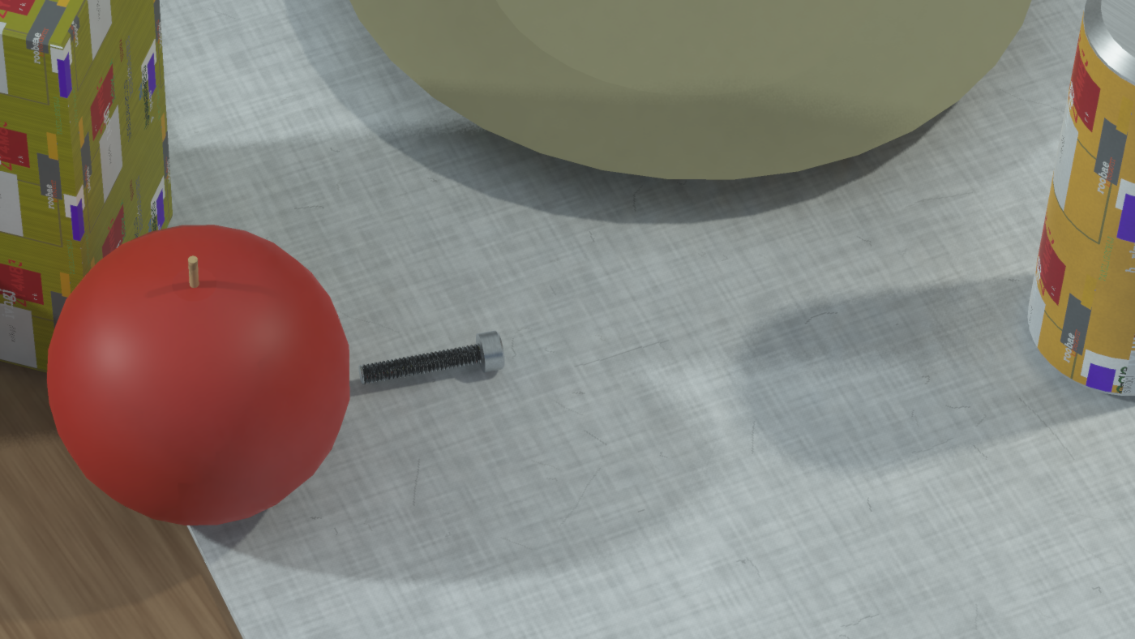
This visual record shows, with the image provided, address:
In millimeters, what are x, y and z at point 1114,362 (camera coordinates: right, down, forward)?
(156, 12, 1160)

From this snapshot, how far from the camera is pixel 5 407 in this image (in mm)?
1163

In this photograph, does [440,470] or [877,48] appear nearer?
[440,470]

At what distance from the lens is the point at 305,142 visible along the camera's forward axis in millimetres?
1229

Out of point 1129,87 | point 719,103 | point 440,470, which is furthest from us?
point 719,103

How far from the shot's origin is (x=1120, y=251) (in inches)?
44.30

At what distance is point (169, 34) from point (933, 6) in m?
0.236

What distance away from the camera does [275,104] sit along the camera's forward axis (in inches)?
48.75

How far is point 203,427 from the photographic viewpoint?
1.082 metres

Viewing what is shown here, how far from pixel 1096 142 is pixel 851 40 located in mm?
169

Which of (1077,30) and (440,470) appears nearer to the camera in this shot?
(440,470)

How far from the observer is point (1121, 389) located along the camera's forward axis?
46.01 inches

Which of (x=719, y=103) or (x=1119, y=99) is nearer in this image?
(x=1119, y=99)

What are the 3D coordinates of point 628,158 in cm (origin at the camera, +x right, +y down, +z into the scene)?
(1.8, -4.8, 120.5)

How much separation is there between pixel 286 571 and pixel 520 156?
6.66 inches

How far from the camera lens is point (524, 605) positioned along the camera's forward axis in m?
1.121

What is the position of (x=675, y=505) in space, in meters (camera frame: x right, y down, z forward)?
(0.030, 0.052, 1.145)

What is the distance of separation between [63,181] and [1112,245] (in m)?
0.288

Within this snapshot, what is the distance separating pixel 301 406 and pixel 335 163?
0.487ft

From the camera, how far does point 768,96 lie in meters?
1.239

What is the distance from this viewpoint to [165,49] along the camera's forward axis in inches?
49.26

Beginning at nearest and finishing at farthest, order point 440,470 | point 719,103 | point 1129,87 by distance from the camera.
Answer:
point 1129,87, point 440,470, point 719,103

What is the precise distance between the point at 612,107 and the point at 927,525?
17.3cm
